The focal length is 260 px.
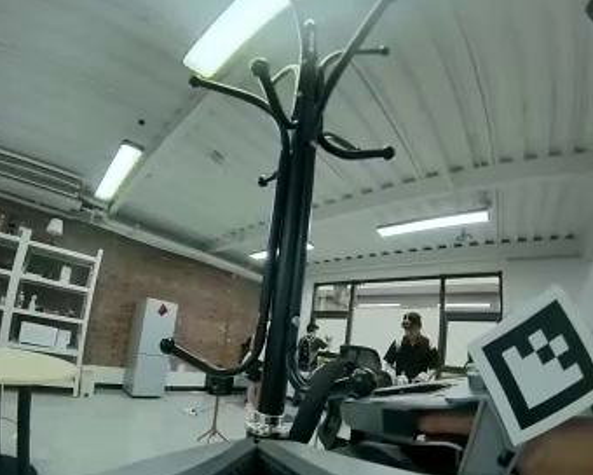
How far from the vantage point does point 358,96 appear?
6.641 feet

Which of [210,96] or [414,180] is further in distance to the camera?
[414,180]

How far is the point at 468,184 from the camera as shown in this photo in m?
2.481

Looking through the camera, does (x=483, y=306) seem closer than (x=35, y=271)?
No

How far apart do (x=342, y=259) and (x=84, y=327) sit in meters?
4.432

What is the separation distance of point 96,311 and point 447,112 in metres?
4.614

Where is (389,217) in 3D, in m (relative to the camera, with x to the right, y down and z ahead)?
(1.224, -0.291, 3.563)

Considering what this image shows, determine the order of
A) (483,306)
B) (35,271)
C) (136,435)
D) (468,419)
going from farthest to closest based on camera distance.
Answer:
(483,306)
(35,271)
(136,435)
(468,419)

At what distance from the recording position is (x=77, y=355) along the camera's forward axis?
2.368 m

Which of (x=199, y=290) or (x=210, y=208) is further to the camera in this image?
(x=199, y=290)

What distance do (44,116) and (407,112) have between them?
10.638 ft

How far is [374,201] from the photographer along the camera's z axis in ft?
10.109

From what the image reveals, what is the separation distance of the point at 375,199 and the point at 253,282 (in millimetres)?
3092

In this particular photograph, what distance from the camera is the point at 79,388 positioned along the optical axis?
2254mm

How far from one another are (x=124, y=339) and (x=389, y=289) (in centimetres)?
443.2

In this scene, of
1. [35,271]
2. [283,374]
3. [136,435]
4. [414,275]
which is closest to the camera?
[283,374]

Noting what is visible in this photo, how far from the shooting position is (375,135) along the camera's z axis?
2.361 meters

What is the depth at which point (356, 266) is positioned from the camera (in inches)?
192.29

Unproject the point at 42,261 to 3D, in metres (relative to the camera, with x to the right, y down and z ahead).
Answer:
(-3.291, 0.080, 2.549)

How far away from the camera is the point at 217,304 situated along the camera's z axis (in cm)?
466.0

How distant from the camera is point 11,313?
6.208ft

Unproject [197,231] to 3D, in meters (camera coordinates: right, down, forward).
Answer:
(-1.701, -0.159, 4.473)

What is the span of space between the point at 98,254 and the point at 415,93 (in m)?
3.807
